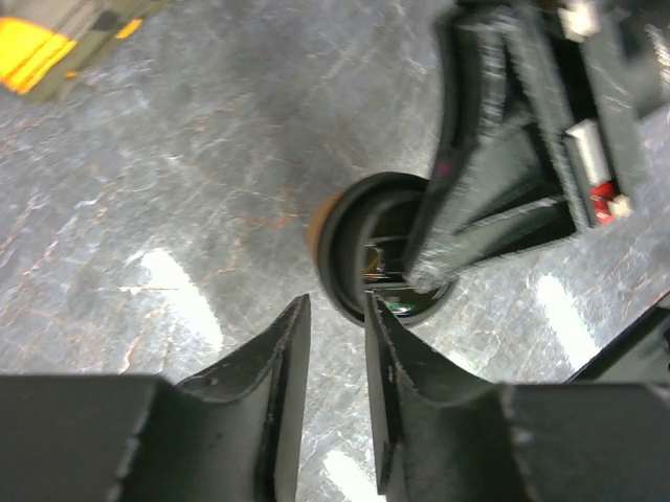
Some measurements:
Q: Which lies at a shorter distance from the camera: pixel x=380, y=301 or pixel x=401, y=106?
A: pixel x=380, y=301
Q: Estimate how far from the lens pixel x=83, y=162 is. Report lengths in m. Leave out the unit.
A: 0.256
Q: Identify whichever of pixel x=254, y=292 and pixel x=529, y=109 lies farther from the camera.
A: pixel x=254, y=292
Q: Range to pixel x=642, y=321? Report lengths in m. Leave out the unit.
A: 0.427
